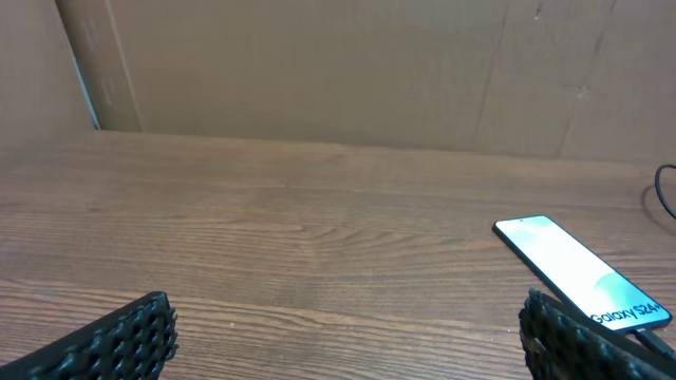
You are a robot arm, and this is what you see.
Query: How far would my fingertips travel in a straight line to get to the phone? Answer in inches.
Result: I estimate 13.1 in.
